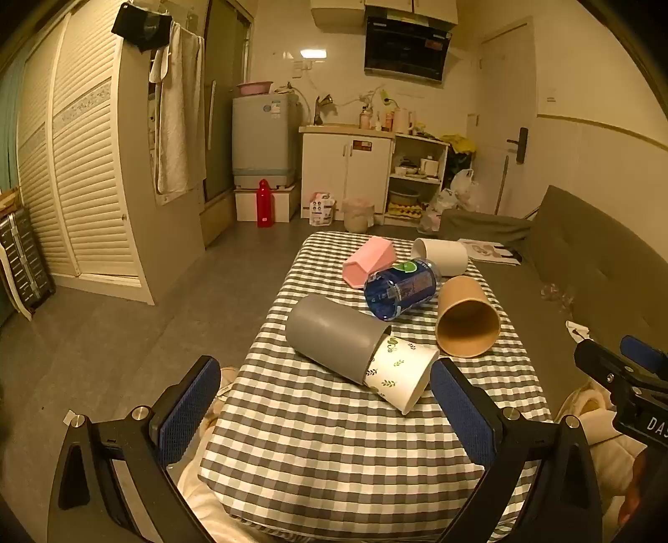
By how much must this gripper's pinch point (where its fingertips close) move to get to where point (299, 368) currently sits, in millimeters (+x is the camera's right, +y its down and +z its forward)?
(-28, 59, 150)

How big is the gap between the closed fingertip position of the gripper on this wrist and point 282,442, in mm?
136

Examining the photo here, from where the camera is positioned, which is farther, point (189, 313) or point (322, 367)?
point (189, 313)

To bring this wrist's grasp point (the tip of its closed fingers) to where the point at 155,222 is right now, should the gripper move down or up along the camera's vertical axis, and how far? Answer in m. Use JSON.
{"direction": "up", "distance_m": 0.346}

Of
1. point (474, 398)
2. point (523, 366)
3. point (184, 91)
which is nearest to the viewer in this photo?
point (474, 398)

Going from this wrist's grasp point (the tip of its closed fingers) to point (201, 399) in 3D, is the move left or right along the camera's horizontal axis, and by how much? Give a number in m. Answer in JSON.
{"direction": "left", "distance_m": 0.047}

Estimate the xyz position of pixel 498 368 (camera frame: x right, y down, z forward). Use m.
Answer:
(0.232, 0.110, 0.273)

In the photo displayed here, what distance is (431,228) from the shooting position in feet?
6.40

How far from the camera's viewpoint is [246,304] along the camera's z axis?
1.19 m

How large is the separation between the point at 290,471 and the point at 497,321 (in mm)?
284

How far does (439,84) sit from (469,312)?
8.159 ft

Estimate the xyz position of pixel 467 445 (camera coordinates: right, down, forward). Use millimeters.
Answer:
(48, 54, 64)

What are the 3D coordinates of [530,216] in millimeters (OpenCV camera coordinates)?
(1222, -412, 1117)

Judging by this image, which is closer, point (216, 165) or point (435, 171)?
point (216, 165)

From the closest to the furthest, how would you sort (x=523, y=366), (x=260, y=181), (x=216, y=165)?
1. (x=523, y=366)
2. (x=216, y=165)
3. (x=260, y=181)

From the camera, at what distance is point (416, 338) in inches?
12.94

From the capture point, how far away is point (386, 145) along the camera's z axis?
1774mm

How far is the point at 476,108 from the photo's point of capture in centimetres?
165.9

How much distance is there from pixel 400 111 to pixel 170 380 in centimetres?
236.4

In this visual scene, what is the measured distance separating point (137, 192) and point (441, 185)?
7.215ft

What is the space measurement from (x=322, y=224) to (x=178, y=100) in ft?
4.68

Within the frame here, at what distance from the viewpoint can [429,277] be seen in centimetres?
35.4

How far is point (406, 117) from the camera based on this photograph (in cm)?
173.9

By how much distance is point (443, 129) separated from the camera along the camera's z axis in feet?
6.31

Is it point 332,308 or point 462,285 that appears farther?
point 462,285

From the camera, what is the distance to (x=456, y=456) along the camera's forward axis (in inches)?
7.24

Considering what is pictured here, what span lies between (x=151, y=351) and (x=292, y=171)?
5.482ft
